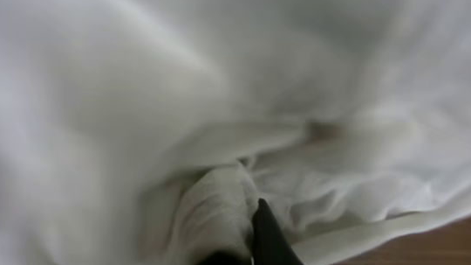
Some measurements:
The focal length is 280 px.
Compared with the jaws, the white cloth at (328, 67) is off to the right.
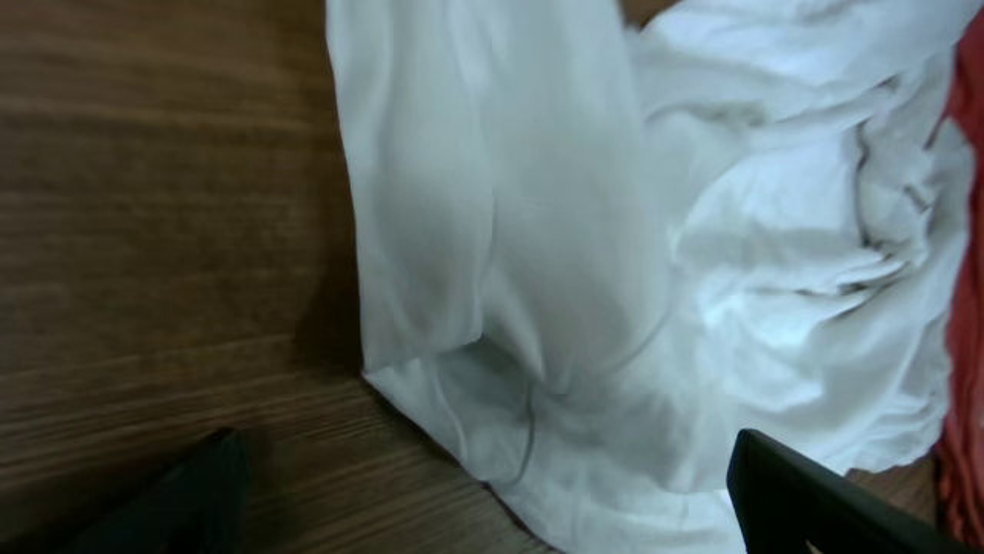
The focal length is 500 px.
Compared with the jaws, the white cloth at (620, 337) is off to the right.
